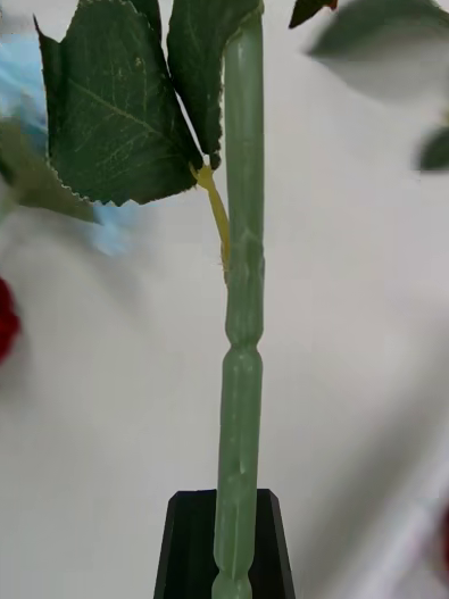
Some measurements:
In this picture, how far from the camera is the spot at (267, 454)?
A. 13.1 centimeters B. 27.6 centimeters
B

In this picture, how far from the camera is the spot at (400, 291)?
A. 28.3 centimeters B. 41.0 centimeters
A

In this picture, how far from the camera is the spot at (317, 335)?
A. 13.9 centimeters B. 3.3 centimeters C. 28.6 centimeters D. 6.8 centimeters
C

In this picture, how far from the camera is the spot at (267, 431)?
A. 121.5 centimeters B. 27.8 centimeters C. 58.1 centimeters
B

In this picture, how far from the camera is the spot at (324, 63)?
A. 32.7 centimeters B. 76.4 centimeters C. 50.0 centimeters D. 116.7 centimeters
A

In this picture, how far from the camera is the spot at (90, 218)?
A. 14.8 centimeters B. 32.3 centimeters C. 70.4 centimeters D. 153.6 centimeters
B

